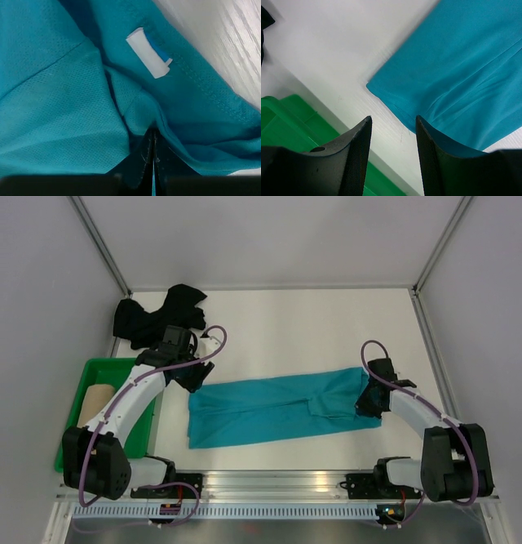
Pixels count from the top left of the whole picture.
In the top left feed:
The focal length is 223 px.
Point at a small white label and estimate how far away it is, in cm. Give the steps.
Location: (150, 52)
Edge pixels: (134, 30), (166, 73)
Size in pixels = √((166 - 134)² + (73 - 30)²) = 54 px
Real size ≈ 2.8 cm
Depth = focal length × real size / size in pixels = 223 × 2.8 / 54 = 11.6 cm
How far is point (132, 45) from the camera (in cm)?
11.5
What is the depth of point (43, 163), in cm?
14.4
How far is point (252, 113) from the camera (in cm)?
12.8
